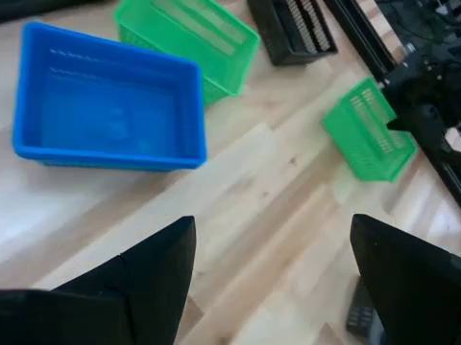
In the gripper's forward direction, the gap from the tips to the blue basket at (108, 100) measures 24 cm.
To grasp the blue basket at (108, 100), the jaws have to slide left.
